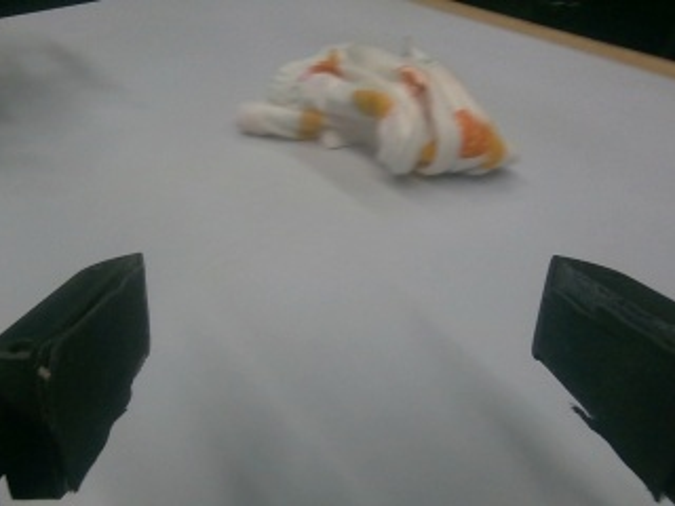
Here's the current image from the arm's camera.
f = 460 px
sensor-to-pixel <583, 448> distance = 16 centimeters
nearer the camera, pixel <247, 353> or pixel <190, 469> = Pixel <190, 469>
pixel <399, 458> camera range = 15 centimeters
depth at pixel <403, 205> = 25 centimeters
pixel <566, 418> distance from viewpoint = 16 centimeters
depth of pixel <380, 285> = 20 centimeters
